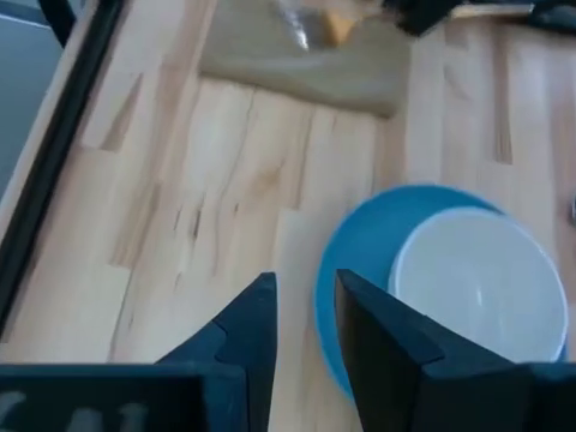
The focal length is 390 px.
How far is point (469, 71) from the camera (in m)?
0.493
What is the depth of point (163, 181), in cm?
40.4
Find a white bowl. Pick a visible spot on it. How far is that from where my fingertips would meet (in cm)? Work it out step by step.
Where the fingertips would meet: pixel (303, 288), depth ≈ 11.0 cm
White bowl: pixel (473, 275), depth ≈ 36.6 cm
Ahead = object depth - fingertip depth = 36.6 - 11.0 = 25.6 cm
Right of the fingertips ≈ 18.5 cm
Down from the fingertips ≈ 3.3 cm
Total distance = √(ahead² + right² + down²) = √(25.6² + 18.5² + 3.3²) = 31.8 cm
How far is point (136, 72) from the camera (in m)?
0.440
